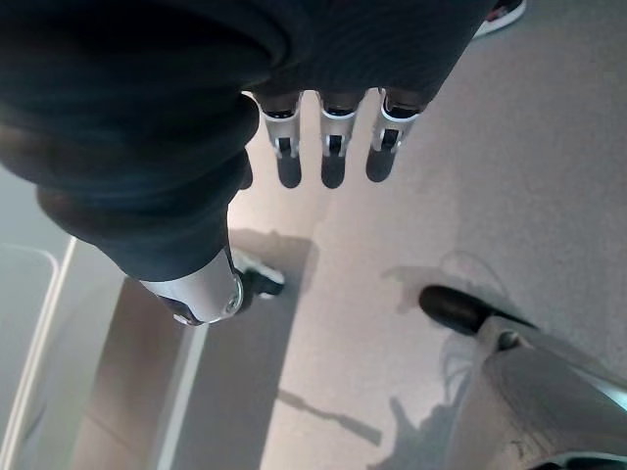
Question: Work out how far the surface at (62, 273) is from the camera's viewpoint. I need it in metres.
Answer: Roughly 0.191 metres.

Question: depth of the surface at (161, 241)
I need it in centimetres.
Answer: Roughly 6.2 centimetres.

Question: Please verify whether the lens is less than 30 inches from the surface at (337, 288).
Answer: Yes.

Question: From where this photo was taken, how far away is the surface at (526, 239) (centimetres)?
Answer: Roughly 49.4 centimetres.

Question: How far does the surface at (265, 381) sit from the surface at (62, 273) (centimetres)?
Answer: Roughly 52.9 centimetres.

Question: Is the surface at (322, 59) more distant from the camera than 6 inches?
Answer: No.

